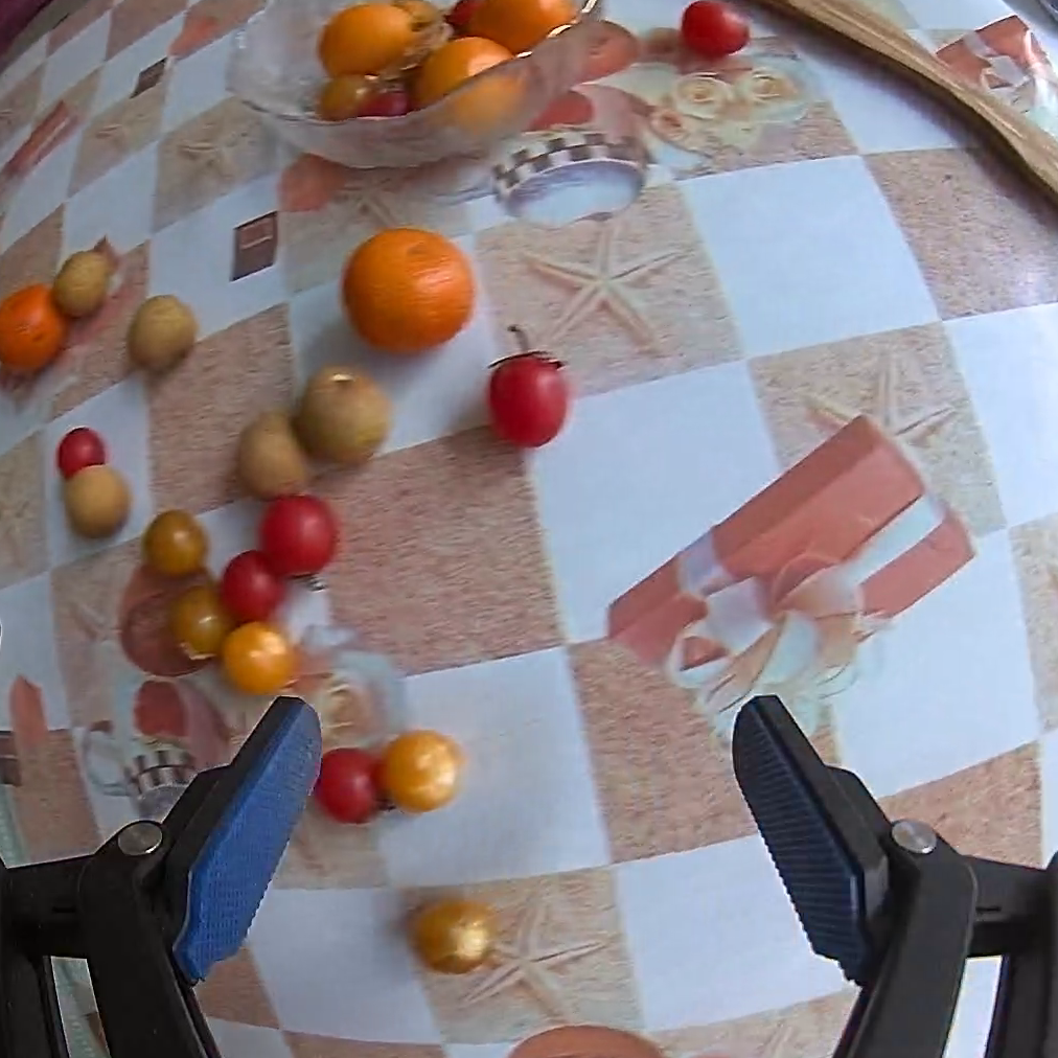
How much jaw opening does the stemmed red tomato @ (529,398) require?
0.021 metres.
Distance, the long wooden back scratcher @ (905,55) to the stemmed red tomato @ (529,398)?
0.191 metres.
